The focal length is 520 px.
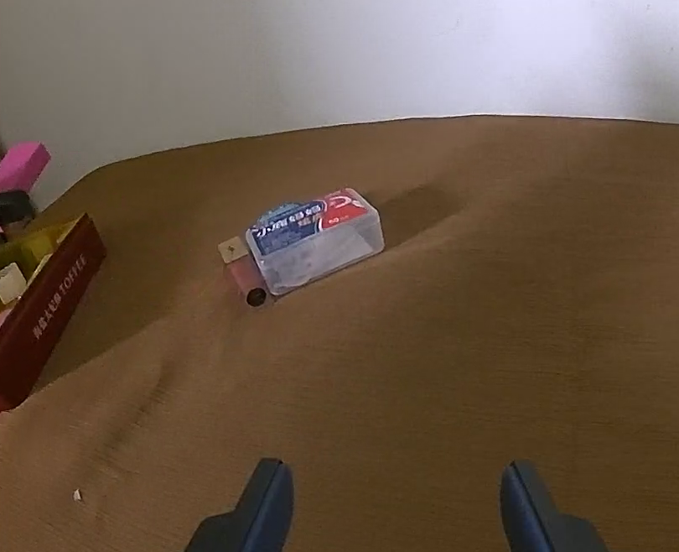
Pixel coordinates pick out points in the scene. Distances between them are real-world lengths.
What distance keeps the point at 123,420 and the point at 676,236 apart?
0.381 metres

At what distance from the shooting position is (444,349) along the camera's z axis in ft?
0.895

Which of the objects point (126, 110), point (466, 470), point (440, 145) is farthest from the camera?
point (126, 110)

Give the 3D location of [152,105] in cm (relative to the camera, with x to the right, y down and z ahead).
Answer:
(-28.2, -25.7, 70.6)

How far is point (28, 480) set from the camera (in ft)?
0.885

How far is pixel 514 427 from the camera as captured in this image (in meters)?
0.220

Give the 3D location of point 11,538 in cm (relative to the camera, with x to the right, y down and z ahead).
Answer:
(-20.4, 14.8, 23.4)

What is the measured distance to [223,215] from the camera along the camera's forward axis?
49.0 cm

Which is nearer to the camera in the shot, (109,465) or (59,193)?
(109,465)

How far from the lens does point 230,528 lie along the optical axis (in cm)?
8.2

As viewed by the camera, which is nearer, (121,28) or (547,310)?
(547,310)

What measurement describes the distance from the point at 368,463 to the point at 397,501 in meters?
0.025

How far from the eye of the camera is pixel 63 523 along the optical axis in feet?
0.776

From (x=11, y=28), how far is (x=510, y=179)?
0.867 metres

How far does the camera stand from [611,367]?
23.0cm

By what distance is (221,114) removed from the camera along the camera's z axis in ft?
2.217

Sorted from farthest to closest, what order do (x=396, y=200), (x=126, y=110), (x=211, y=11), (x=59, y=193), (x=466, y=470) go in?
1. (x=59, y=193)
2. (x=126, y=110)
3. (x=211, y=11)
4. (x=396, y=200)
5. (x=466, y=470)

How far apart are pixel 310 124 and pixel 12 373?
0.453 metres

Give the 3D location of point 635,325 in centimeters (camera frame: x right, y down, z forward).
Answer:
(16.1, 2.4, 24.7)

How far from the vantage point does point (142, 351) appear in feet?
1.133

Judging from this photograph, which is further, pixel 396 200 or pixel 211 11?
pixel 211 11

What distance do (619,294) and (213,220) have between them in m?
0.364

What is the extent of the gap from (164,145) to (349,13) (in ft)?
1.187
